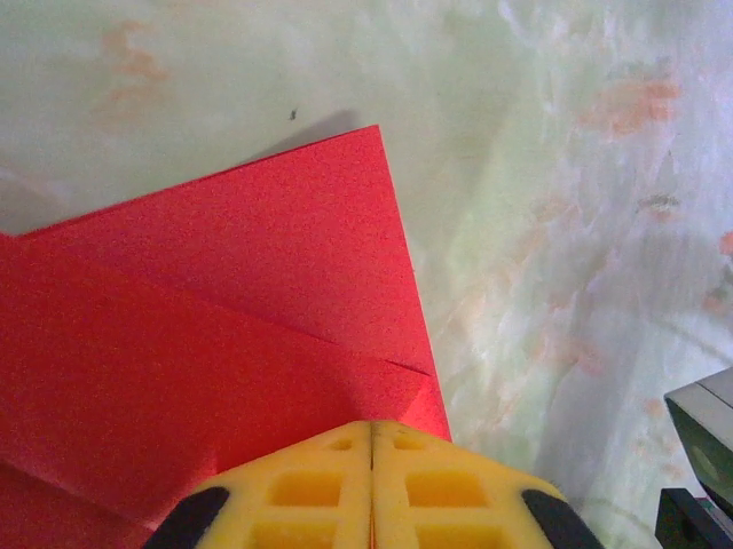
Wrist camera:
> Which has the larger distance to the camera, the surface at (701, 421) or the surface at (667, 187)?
The surface at (667, 187)
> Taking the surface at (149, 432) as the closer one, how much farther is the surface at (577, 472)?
0.120 metres
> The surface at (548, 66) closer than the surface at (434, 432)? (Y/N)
N
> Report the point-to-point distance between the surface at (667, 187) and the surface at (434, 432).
0.224 metres
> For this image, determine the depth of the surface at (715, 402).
0.124 metres
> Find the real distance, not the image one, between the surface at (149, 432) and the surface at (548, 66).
0.153 metres
